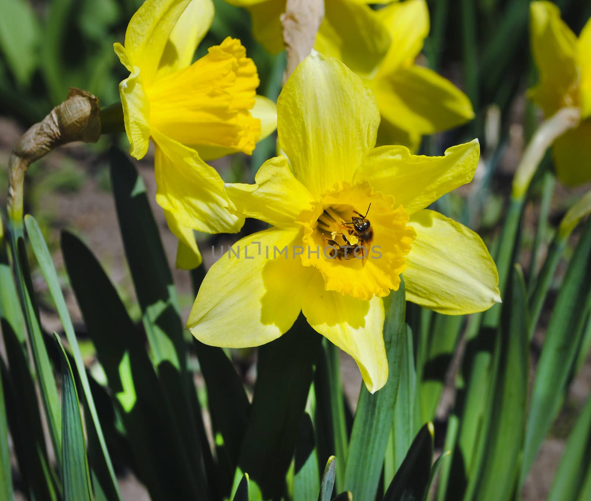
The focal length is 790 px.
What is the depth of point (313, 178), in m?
0.216
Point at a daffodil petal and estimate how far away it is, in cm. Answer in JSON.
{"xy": [325, 122], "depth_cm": 20.8}
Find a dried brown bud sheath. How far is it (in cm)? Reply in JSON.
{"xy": [50, 138], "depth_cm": 21.0}
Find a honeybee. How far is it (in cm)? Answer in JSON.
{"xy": [362, 232], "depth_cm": 23.4}
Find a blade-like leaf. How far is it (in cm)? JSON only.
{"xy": [67, 329], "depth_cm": 21.3}
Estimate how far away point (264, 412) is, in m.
0.225
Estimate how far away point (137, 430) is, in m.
0.248
